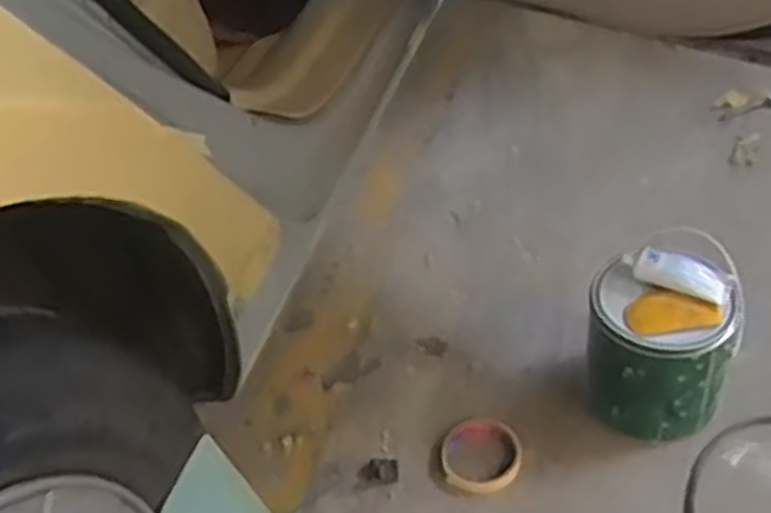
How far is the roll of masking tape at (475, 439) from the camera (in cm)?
101.6
